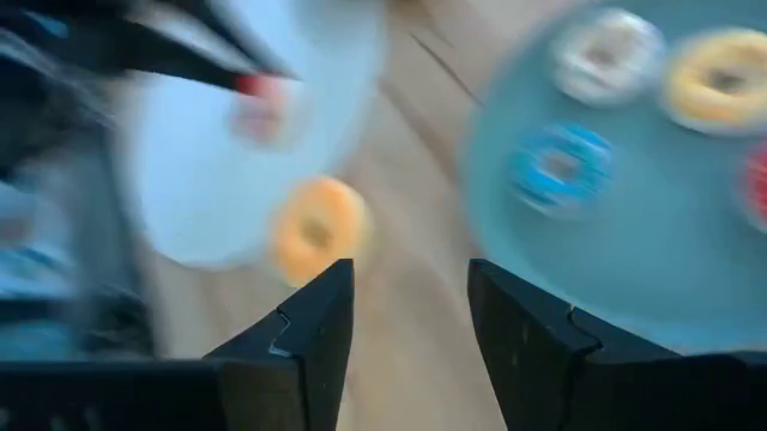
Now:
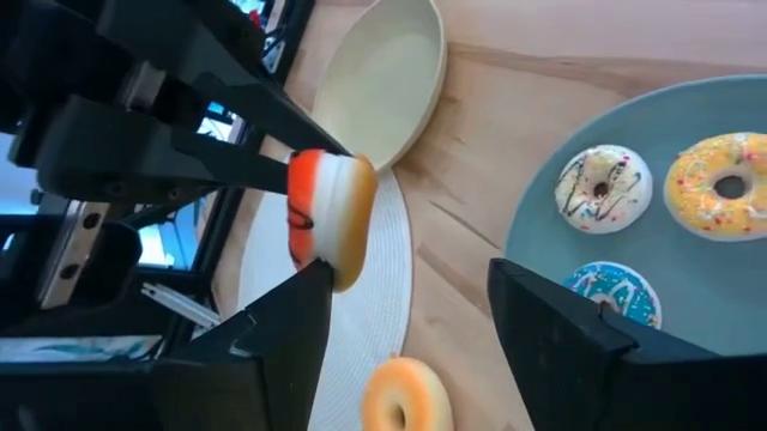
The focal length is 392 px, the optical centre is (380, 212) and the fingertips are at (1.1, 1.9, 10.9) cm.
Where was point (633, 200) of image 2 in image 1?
[636, 73]
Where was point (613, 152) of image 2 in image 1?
[634, 22]
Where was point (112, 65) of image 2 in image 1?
out of view
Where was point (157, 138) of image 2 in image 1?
out of view
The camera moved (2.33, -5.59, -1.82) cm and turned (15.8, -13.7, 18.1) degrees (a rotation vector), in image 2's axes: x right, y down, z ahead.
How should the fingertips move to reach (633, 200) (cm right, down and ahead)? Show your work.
In image 1: (636, 73)
Lens distortion: small
Without the rotation = (636, 73) rotated by (-15.8, 13.7, -18.1) degrees = (712, 78)
Shift in y = 78 - 200 = -122 px
Pixels from centre = 78 - 212 = -134 px
Depth = (focal length * move down - pixels from centre * move ahead) / shift = (392 * (-5.59) - (-134) * (-1.82)) / (-122) = (-2191.28 - 243.88) / (-122) = -2435.16 / (-122) = 20.0 cm
Right of the camera ≈ 13.1 cm
Down from the camera ≈ -0.6 cm
Offset = (right, down, depth) - fingertips = (13.1, -0.6, 20.0) - (1.1, 1.9, 10.9) = (12.0, -2.5, 9.1) cm
Between the fingers? no
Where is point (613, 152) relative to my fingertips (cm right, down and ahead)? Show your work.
In image 1: (634, 22)
Lens distortion: small
Without the rotation = (634, 22) rotated by (-15.8, 13.7, -18.1) degrees = (682, 35)
Shift in y = 35 - 152 = -117 px
Pixels from centre = 35 - 212 = -177 px
Depth = (focal length * move down - pixels from centre * move ahead) / shift = (392 * (-5.59) - (-177) * (-1.82)) / (-117) = (-2191.28 - 322.14) / (-117) = -2513.42 / (-117) = 21.5 cm
Right of the camera = (x - centre x) * depth / focal length = (613 - 380) * 21.5 / 392 = 12.8 cm
Down from the camera = (y - centre y) * depth / focal length = (152 - 212) * 21.5 / 392 = -3.3 cm
Offset = (right, down, depth) - fingertips = (12.8, -3.3, 21.5) - (1.1, 1.9, 10.9) = (11.7, -5.2, 10.6) cm
Between the fingers? no
